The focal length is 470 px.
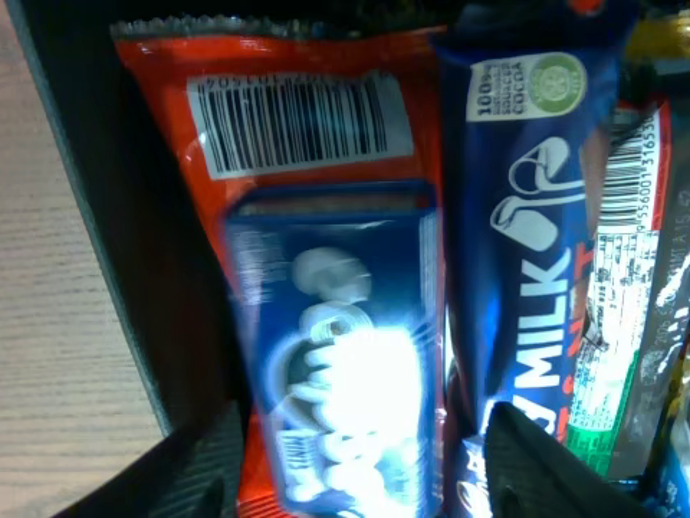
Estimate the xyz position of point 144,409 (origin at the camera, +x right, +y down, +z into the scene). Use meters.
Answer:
(-0.087, 0.065, 0.204)

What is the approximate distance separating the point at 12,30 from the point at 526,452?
17.2cm

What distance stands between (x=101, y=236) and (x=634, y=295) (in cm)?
11.8

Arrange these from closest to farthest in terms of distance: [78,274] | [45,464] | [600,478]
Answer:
[600,478] < [78,274] < [45,464]

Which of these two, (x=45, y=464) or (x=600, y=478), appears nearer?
(x=600, y=478)

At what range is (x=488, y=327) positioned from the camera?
0.306 ft

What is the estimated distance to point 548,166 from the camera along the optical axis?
0.262ft

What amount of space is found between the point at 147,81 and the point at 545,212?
0.261ft

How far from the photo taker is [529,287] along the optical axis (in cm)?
8.8

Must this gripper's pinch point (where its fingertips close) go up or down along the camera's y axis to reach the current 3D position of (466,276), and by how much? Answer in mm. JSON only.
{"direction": "up", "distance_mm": 30}

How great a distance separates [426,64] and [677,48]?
0.060 meters

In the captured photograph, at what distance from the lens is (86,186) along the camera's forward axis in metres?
0.079

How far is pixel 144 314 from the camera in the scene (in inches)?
3.72

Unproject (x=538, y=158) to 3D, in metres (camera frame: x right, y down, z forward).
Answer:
(0.033, -0.017, 0.079)

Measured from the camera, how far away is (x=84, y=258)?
17.2 centimetres

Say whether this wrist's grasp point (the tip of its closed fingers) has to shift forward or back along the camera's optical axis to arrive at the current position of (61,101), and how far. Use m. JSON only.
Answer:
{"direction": "back", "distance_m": 0.021}

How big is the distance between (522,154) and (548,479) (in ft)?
0.168

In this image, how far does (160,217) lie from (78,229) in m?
0.084

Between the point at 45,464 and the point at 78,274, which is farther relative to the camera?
the point at 45,464

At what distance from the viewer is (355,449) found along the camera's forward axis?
0.336 feet

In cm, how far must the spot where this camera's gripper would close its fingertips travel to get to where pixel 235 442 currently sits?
2.4

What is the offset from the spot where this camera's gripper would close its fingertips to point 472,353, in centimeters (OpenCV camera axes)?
(2.5, -1.4, 0.3)

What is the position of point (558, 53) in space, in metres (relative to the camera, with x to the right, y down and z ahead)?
(0.035, -0.033, 0.075)

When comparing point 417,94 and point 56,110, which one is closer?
point 56,110

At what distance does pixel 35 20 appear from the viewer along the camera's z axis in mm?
69

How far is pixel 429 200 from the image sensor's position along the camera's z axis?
0.281 ft

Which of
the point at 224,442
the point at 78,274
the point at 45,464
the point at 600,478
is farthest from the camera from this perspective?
the point at 45,464
